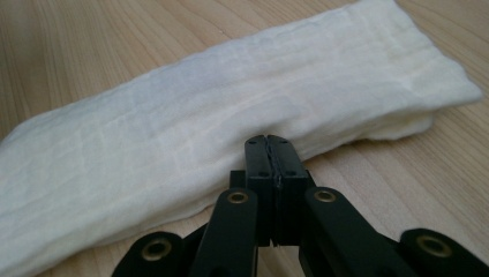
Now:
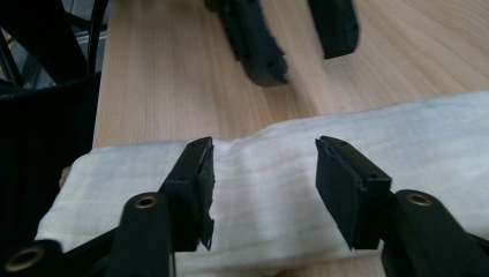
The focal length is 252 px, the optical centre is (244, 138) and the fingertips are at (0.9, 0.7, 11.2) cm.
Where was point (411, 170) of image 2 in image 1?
[147, 140]
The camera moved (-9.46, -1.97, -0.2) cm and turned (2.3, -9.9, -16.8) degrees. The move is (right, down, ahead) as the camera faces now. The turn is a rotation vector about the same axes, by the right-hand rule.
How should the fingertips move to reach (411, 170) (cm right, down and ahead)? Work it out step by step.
In image 1: (147, 140)
Lens distortion: small
With the camera's turn undone = (147, 140) rotated by (-2.3, 9.9, 16.8) degrees = (196, 129)
Shift in x = 196 − 411 = -215 px
Pixels from centre = 196 − 244 = -48 px
Depth = (focal length × move right − pixels from centre × move ahead) ÷ shift = (252 × (-9.46) − (-48) × (-0.2)) ÷ (-215) = (-2383.92 − 9.6) ÷ (-215) = -2393.52 ÷ (-215) = 11.1 cm
Right of the camera = (x − centre x) × depth ÷ focal length = (411 − 244) × 11.1 ÷ 252 = 7.4 cm
Down from the camera = (y − centre y) × depth ÷ focal length = (170 − 138) × 11.1 ÷ 252 = 1.4 cm
Offset = (right, down, depth) − fingertips = (7.4, 1.4, 11.1) − (0.9, 0.7, 11.2) = (6.5, 0.7, -0.1) cm
Is that point where the fingertips would close? no
